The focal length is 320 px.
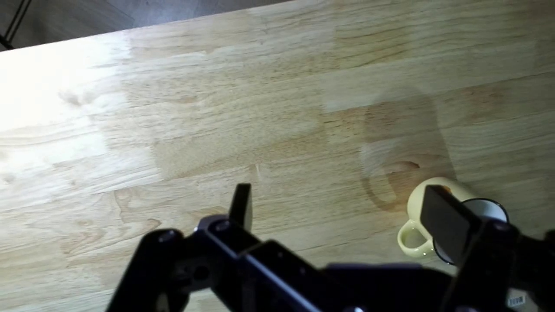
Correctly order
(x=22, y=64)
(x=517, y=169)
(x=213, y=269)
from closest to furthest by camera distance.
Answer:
(x=213, y=269) → (x=22, y=64) → (x=517, y=169)

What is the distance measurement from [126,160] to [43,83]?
0.128 meters

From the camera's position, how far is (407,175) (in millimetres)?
452

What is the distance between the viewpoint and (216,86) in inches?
15.50

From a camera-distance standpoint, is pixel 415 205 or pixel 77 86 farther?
pixel 415 205

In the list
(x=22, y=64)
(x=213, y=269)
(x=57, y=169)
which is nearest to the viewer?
(x=213, y=269)

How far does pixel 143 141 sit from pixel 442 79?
39.3 cm

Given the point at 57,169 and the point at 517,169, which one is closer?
the point at 57,169

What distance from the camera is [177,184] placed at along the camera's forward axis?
1.414 feet

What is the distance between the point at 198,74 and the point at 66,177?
22.3 cm

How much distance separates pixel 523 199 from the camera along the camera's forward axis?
478mm

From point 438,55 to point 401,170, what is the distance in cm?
15.6

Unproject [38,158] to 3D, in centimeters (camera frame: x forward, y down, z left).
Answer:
(40.5, 0.1, 30.7)

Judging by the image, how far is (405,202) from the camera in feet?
1.527

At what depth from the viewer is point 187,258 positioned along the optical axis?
0.359ft

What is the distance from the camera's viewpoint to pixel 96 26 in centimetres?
114.0

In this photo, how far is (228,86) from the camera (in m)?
0.395

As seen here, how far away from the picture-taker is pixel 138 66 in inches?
14.94

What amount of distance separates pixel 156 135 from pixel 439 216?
1.161 feet

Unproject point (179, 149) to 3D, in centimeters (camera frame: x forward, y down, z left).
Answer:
(41.6, -1.2, 13.1)

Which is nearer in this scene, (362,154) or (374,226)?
(362,154)

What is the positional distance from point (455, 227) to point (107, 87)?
394 mm

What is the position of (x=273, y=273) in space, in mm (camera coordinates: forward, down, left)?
(85, 31, 1)
